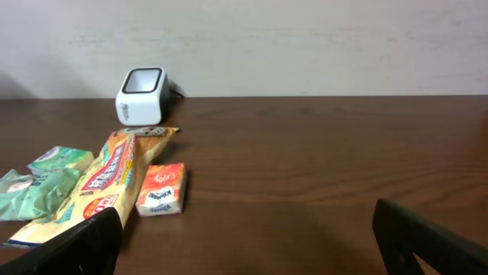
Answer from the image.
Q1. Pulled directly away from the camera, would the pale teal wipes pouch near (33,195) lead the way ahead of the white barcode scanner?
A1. no

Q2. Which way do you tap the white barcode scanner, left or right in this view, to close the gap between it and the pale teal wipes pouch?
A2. left

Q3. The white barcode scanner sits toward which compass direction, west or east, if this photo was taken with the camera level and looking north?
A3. west

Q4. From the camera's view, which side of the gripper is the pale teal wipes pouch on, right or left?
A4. left

